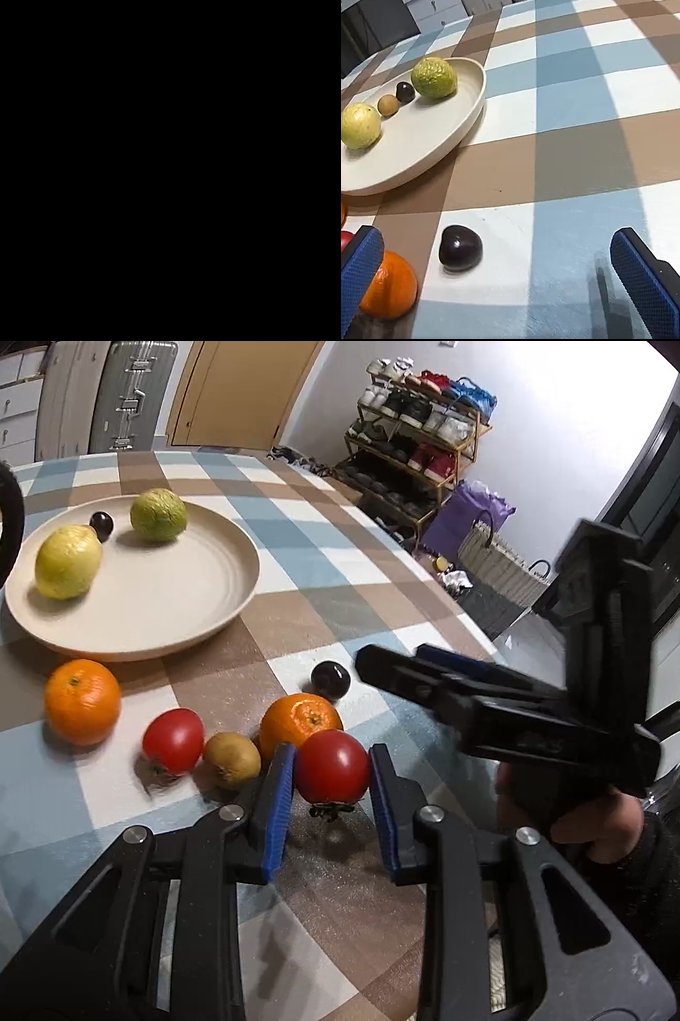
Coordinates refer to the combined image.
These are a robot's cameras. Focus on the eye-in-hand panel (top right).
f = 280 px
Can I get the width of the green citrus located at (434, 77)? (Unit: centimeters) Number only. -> 4.7
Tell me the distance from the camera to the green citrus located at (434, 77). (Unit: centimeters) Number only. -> 27.6
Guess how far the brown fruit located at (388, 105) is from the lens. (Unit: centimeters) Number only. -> 30.7
